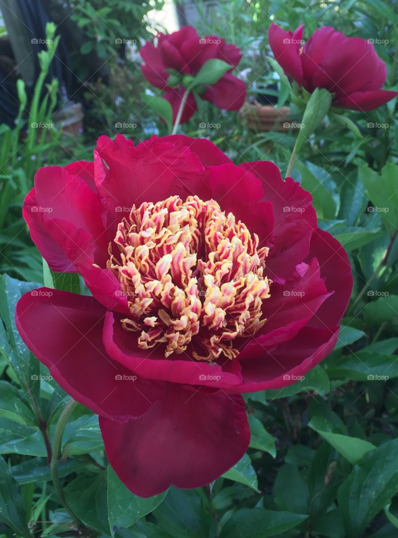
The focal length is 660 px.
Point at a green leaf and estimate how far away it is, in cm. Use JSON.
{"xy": [42, 470], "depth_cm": 34.8}
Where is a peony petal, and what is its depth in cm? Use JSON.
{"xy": [178, 440], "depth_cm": 28.6}
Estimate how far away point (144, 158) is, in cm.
33.1
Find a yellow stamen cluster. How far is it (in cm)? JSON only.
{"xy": [189, 276], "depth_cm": 31.0}
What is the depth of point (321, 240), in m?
0.338
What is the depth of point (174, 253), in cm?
30.5
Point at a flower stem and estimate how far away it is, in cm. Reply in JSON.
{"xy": [57, 456], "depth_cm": 31.7}
